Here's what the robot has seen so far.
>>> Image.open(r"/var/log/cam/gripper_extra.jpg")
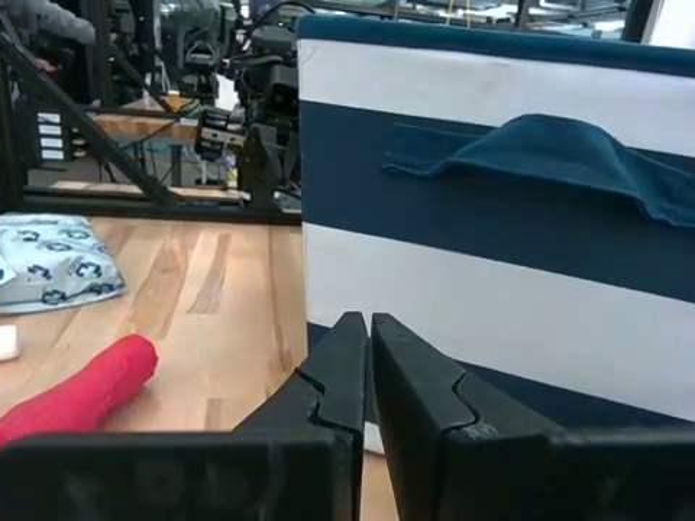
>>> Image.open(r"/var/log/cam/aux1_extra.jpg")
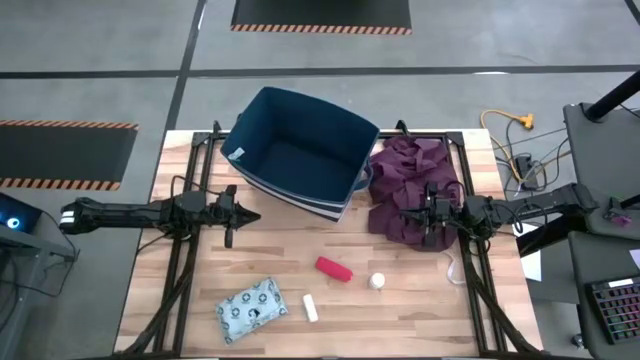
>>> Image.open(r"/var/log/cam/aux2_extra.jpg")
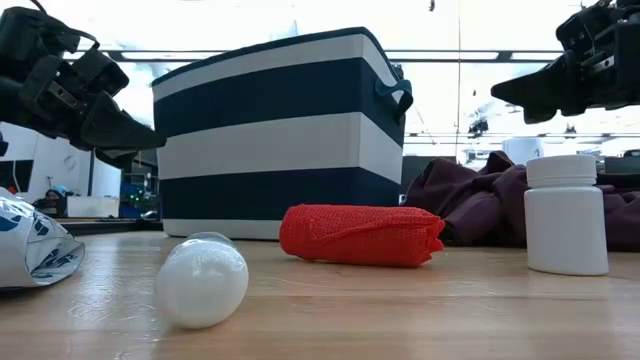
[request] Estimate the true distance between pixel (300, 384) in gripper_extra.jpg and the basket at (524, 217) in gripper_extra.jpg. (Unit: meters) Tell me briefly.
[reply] approx 0.184 m
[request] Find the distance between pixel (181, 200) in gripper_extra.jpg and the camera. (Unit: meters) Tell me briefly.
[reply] I'd estimate 0.725 m.
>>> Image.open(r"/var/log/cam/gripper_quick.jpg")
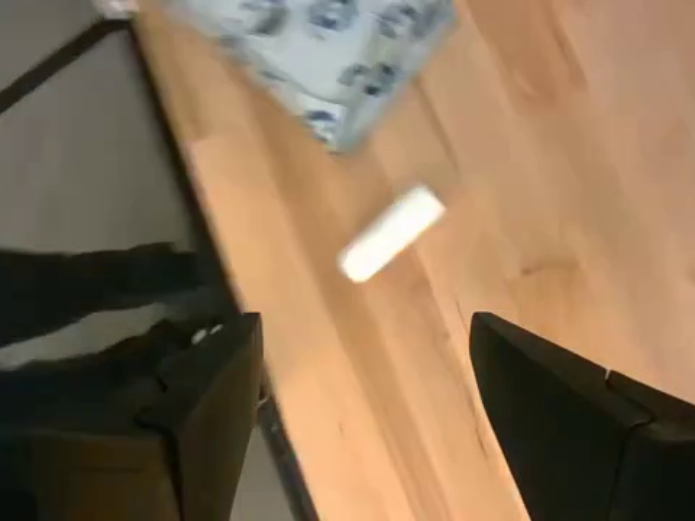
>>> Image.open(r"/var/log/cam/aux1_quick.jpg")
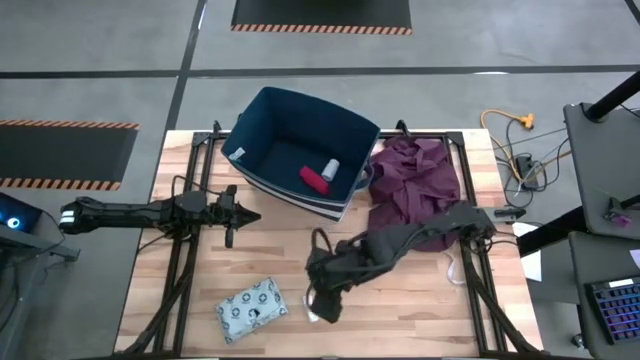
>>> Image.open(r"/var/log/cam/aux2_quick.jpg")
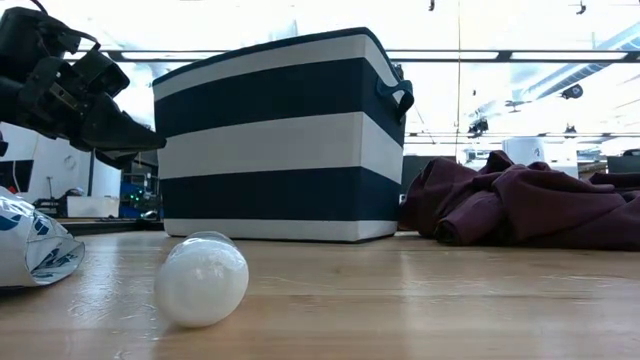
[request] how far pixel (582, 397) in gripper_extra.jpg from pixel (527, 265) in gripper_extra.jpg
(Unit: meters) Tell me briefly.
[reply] Somewhere around 0.084 m.
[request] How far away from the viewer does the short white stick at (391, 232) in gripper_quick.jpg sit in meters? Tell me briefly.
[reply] 0.308 m, roughly.
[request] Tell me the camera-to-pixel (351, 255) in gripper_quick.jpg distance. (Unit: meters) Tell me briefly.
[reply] It's roughly 0.314 m from the lens.
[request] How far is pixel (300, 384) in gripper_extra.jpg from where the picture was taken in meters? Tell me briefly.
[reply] Around 0.071 m.
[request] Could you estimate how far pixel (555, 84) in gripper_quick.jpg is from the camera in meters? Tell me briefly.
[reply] Around 0.292 m.
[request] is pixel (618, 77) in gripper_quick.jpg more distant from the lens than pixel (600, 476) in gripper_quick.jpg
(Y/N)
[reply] Y
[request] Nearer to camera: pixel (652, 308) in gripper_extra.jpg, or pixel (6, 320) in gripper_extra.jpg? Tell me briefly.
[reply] Should be pixel (652, 308) in gripper_extra.jpg.
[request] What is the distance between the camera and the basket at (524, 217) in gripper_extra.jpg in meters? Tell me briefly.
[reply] The basket at (524, 217) in gripper_extra.jpg sits about 0.227 m away.
